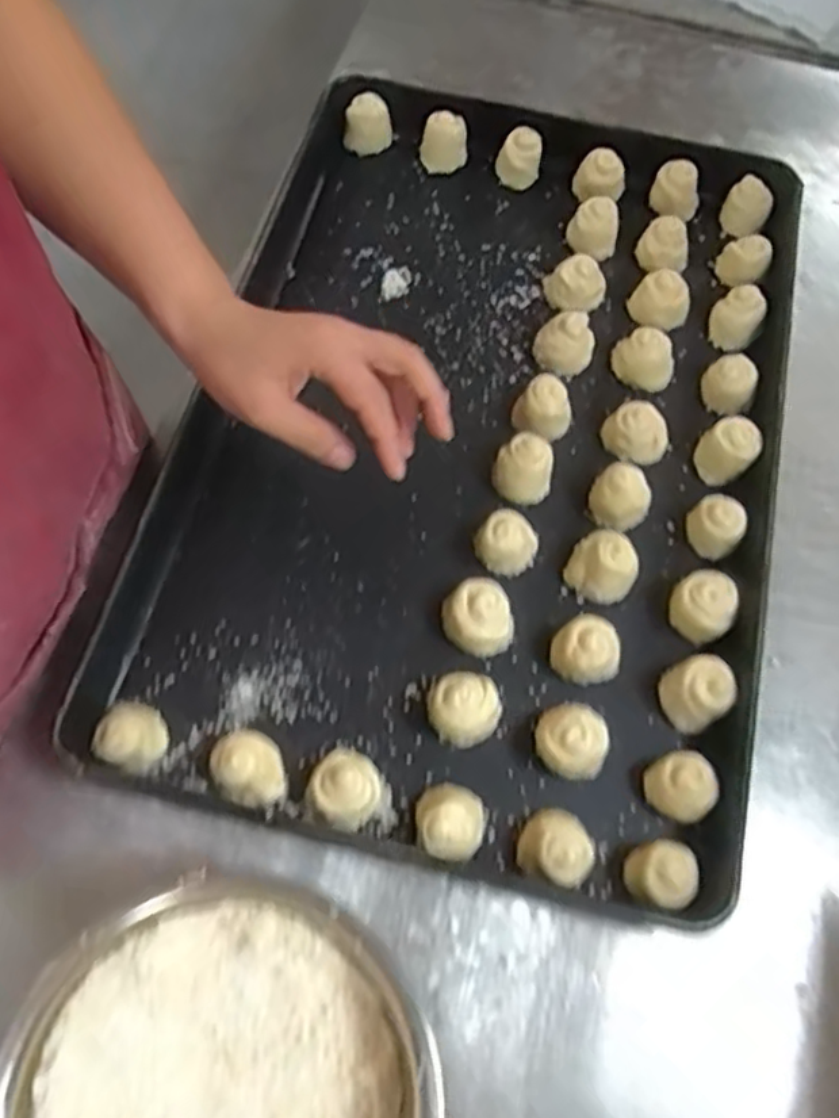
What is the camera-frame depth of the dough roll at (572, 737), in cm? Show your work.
Edge pixels: (572, 703), (572, 780)
Actual size across the view ≈ 4.7 cm
Size in pixels = 780 - 703 = 77 px
Focal length ≈ 850 px
Distance = focal length * actual size / size in pixels = 850 * 4.7 / 77 = 51.9 cm
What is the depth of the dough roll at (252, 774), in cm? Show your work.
Edge pixels: (248, 729), (248, 808)
Actual size across the view ≈ 4.8 cm
Size in pixels = 808 - 729 = 79 px
Distance = focal length * actual size / size in pixels = 850 * 4.8 / 79 = 51.6 cm
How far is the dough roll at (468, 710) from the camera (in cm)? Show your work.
Edge pixels: (426, 709), (502, 709)
Actual size across the view ≈ 4.7 cm
Size in pixels = 502 - 426 = 76 px
Distance = focal length * actual size / size in pixels = 850 * 4.7 / 76 = 52.6 cm
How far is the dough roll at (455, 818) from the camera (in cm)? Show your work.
Edge pixels: (450, 783), (450, 862)
Actual size across the view ≈ 4.6 cm
Size in pixels = 862 - 783 = 79 px
Distance = focal length * actual size / size in pixels = 850 * 4.6 / 79 = 49.5 cm
